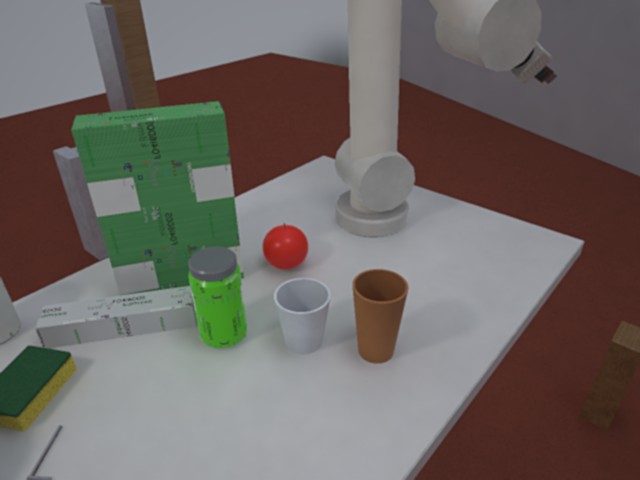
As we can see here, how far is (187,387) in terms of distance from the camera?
0.597 meters

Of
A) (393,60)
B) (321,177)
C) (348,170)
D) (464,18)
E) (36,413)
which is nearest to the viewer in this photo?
(36,413)

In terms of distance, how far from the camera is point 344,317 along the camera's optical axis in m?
0.700

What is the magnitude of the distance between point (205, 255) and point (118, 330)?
17.2 centimetres

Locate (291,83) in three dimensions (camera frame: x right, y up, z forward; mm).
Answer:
(-297, 1630, 5147)

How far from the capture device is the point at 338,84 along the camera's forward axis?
5093 mm

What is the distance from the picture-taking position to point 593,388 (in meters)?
1.565

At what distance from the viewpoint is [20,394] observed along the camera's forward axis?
1.814ft

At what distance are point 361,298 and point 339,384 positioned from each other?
0.374 feet

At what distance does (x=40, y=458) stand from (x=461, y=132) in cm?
381.0

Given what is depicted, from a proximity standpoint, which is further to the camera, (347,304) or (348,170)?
(348,170)

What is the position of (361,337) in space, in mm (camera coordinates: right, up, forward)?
(51, -121, 611)

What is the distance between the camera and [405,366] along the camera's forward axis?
2.039 ft

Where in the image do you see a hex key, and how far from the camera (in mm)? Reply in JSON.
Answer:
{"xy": [42, 458], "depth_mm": 516}

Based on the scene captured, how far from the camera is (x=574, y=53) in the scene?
3.389m

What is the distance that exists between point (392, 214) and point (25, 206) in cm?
280.2

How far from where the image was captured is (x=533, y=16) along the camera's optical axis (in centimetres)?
68.7

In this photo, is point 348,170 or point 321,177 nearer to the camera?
point 348,170
